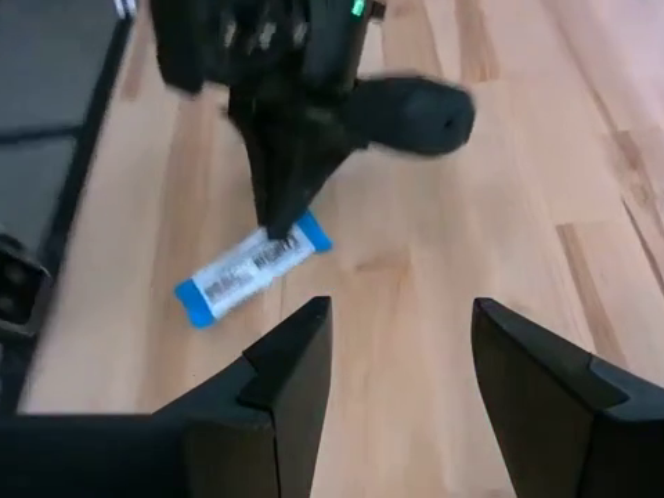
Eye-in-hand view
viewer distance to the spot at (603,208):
0.258 m
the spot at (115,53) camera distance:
0.439 m
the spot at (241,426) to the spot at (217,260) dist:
0.246 m
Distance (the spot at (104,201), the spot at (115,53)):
0.180 m
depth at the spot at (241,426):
0.054 m
